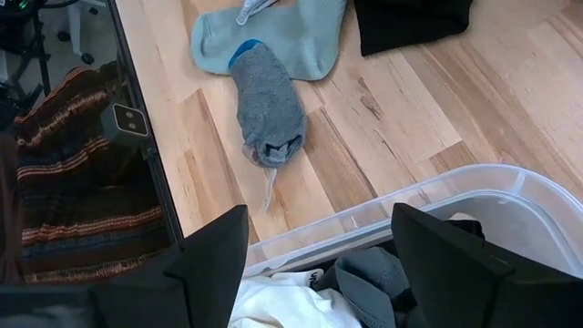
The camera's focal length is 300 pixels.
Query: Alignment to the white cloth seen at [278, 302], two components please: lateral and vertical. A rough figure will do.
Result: Left 2 centimeters, then down 7 centimeters.
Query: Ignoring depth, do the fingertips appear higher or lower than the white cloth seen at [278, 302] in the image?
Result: Higher.
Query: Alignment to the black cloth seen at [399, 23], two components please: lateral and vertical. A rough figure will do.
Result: Right 8 centimeters, then up 8 centimeters.
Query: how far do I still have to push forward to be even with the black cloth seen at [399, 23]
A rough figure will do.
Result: ~21 centimeters.
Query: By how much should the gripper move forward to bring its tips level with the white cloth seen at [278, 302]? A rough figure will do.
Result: ~3 centimeters.
